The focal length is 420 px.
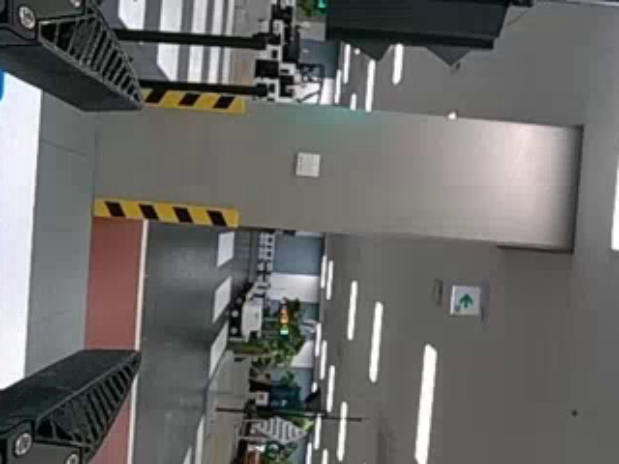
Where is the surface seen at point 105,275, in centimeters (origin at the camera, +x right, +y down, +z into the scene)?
(-139.7, 29.8, 281.1)

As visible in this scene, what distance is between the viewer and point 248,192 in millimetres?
2243

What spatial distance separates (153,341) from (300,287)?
14.487 ft

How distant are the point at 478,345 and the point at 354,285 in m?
4.102

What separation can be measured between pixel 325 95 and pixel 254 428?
622.1 cm

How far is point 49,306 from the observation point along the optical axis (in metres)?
1.807

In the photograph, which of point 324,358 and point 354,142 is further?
point 324,358

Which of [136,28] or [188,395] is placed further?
[188,395]

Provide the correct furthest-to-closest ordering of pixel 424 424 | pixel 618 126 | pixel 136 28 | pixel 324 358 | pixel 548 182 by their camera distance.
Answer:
1. pixel 324 358
2. pixel 424 424
3. pixel 136 28
4. pixel 548 182
5. pixel 618 126

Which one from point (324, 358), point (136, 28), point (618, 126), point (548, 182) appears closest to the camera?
point (618, 126)

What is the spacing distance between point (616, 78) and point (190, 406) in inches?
184.10

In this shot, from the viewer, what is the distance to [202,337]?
496.8 centimetres

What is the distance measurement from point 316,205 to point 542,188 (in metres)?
1.251

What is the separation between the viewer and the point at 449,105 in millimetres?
4214

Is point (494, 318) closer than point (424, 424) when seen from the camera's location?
Yes

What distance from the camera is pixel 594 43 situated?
2.296 meters

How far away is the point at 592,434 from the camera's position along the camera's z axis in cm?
211.4

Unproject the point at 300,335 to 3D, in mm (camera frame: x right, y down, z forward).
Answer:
(-164, 1846, 7467)

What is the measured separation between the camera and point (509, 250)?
2.967 meters

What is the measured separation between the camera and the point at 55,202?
1.811 metres

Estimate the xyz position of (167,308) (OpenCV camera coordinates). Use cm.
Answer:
(-123.9, 66.6, 360.2)

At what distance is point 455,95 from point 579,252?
2300 millimetres

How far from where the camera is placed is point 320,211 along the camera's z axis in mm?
2264
